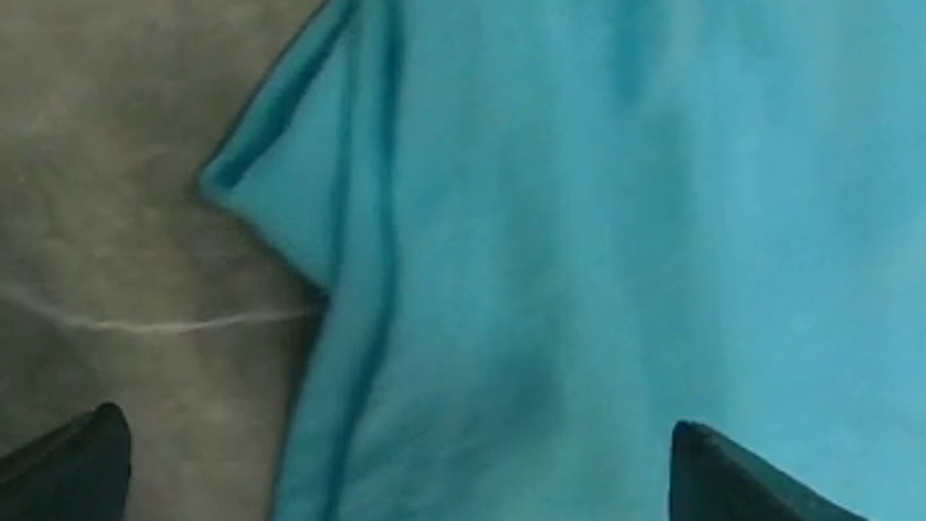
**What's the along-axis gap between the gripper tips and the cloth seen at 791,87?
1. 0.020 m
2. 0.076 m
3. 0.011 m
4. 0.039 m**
2. 0.076 m

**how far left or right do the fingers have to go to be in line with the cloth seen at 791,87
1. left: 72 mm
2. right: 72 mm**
2. right: 72 mm

